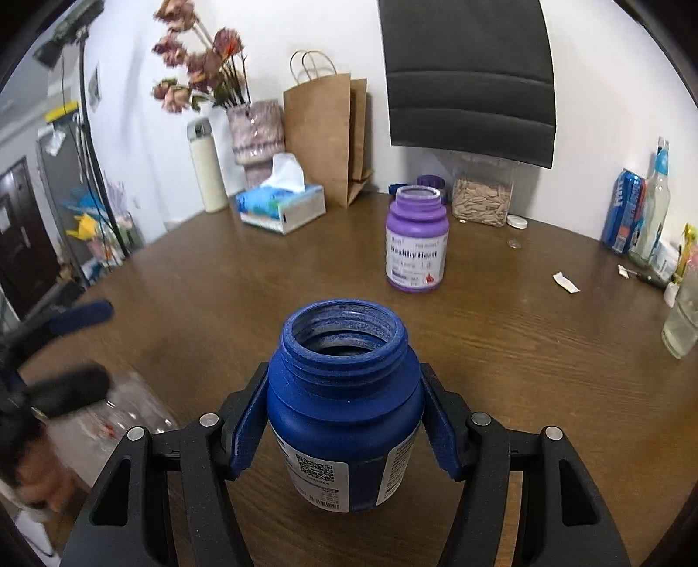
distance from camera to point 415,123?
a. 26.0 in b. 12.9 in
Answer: b.
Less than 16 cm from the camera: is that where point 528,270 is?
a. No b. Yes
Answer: a.
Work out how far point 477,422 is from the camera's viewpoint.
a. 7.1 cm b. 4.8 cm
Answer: a.
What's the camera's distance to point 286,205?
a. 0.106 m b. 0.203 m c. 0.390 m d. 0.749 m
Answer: c.
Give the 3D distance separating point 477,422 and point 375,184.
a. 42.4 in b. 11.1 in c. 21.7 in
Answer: c.
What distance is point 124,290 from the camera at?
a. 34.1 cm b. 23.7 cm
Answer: a.
